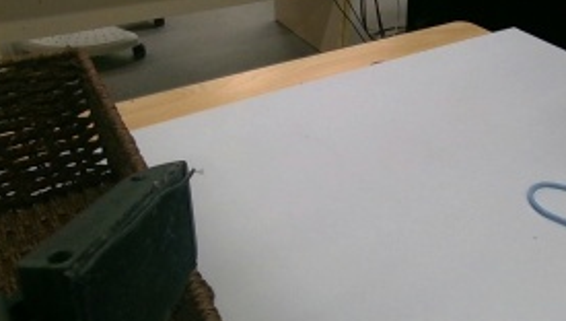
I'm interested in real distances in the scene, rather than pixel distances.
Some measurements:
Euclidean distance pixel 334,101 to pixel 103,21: 111.8 cm
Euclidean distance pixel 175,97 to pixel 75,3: 97.2 cm
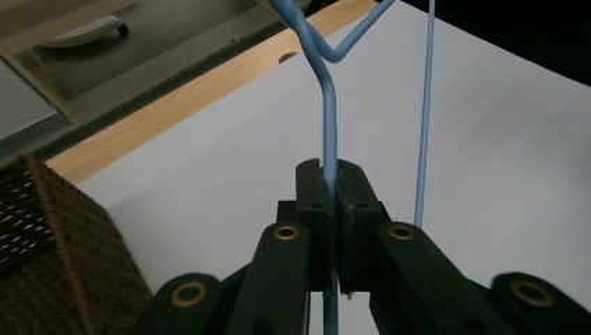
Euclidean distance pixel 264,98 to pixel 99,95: 126.0 cm
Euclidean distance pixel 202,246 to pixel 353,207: 29.9 cm
